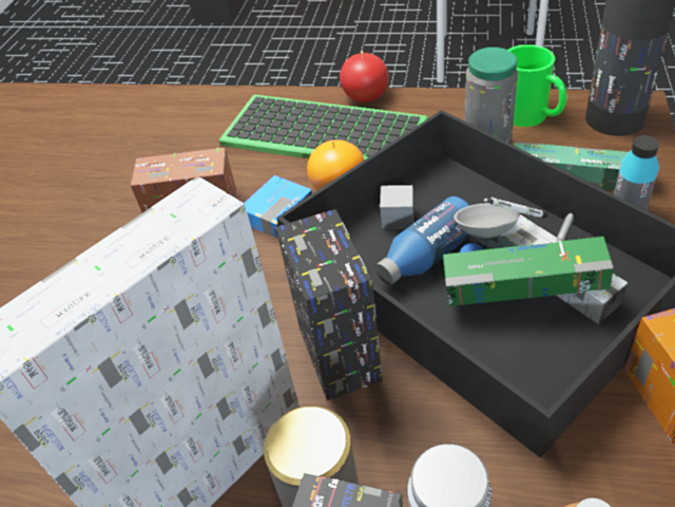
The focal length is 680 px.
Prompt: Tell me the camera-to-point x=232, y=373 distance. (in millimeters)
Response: The camera is 594 millimetres from point x=232, y=373.

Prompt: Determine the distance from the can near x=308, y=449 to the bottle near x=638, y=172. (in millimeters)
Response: Best guess: 529 millimetres.

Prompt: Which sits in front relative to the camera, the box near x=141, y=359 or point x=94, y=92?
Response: The box near x=141, y=359 is closer to the camera.

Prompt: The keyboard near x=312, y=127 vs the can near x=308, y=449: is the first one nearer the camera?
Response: no

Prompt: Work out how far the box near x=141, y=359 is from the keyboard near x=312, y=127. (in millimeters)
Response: roughly 629 millimetres

